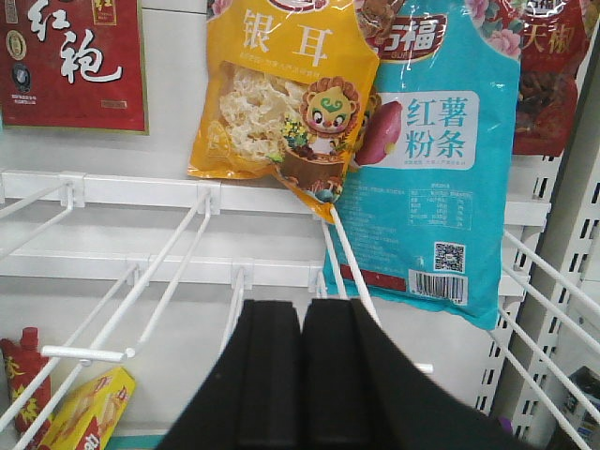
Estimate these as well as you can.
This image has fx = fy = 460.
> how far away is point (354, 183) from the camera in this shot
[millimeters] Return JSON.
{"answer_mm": 469}
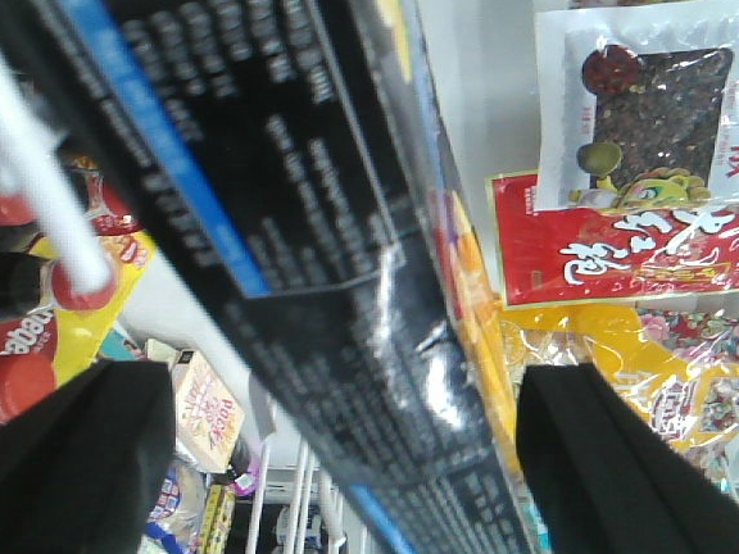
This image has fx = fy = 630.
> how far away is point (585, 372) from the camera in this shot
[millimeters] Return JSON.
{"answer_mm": 108}
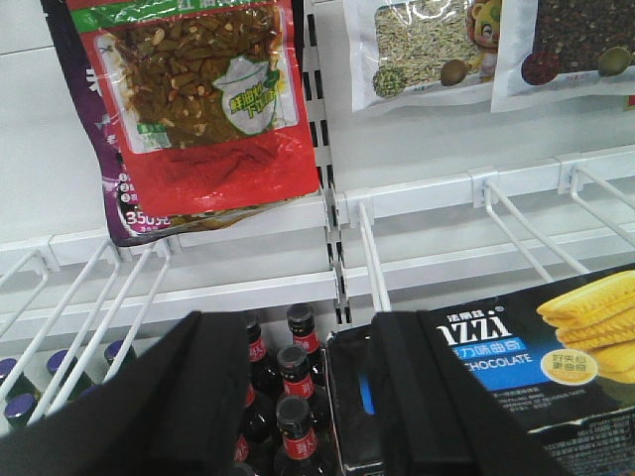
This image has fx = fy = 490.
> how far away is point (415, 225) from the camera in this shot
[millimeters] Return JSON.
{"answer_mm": 540}
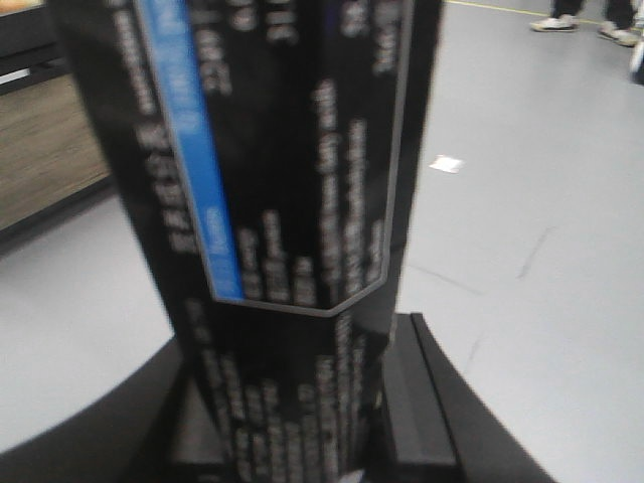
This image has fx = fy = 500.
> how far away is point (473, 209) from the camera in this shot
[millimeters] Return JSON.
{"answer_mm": 1862}
